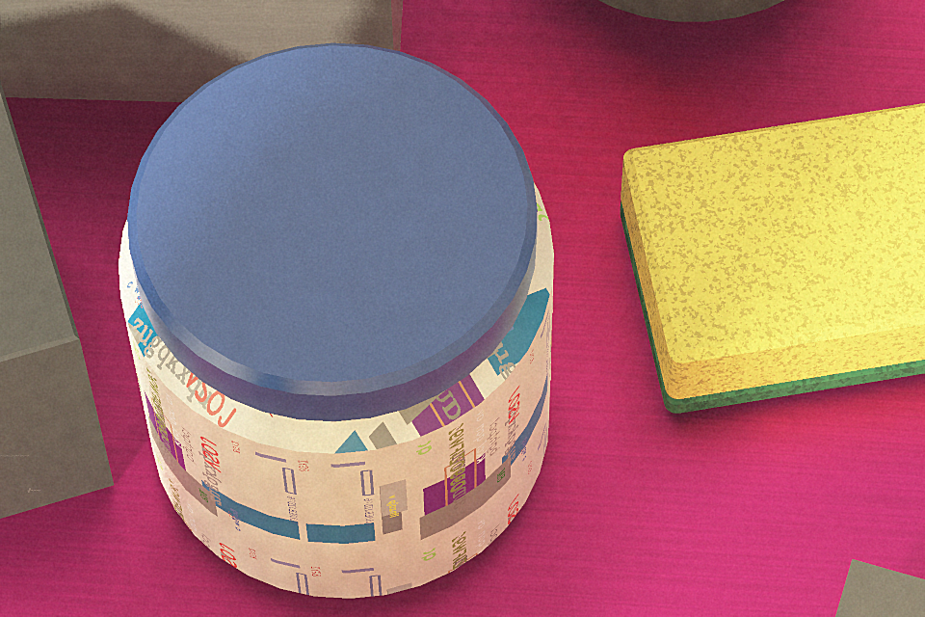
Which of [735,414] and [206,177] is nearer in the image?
[206,177]

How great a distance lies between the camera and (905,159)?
73.9 cm

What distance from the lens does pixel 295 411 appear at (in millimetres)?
641

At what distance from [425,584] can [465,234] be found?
0.102m

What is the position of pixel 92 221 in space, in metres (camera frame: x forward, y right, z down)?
(0.764, -0.087, -0.020)

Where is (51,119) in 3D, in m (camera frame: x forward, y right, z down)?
(0.778, -0.098, -0.045)

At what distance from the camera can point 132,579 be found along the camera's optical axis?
719mm

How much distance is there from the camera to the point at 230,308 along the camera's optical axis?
642mm

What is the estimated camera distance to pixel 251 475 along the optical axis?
66.5 centimetres

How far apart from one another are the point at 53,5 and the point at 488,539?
6.28 inches

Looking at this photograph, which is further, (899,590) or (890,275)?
(890,275)

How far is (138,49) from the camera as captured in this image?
2.497 feet

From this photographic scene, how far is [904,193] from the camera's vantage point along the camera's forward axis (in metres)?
0.734

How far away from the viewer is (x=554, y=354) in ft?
2.447

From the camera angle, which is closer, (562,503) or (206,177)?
(206,177)

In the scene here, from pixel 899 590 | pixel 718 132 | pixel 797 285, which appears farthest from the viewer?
pixel 718 132

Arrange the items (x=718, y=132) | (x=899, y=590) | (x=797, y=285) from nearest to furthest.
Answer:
1. (x=899, y=590)
2. (x=797, y=285)
3. (x=718, y=132)

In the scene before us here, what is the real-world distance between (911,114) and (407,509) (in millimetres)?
159

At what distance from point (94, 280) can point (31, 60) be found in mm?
55

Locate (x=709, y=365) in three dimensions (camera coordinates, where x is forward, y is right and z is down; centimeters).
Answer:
(71.9, 5.5, 1.3)

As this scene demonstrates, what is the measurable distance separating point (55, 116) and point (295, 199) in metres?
0.142

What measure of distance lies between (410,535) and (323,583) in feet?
0.091

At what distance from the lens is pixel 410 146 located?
660 millimetres
